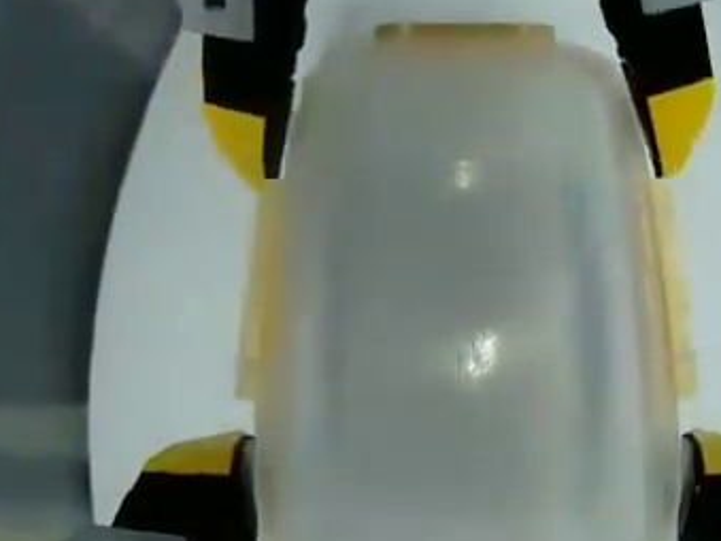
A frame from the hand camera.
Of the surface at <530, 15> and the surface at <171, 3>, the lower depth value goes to the surface at <530, 15>.
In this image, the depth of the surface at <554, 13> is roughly 216 millimetres.
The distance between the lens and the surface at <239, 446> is 101 millimetres.
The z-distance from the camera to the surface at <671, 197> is 173 millimetres.
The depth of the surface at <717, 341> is 150 millimetres.
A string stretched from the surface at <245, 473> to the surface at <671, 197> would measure 205 millimetres.
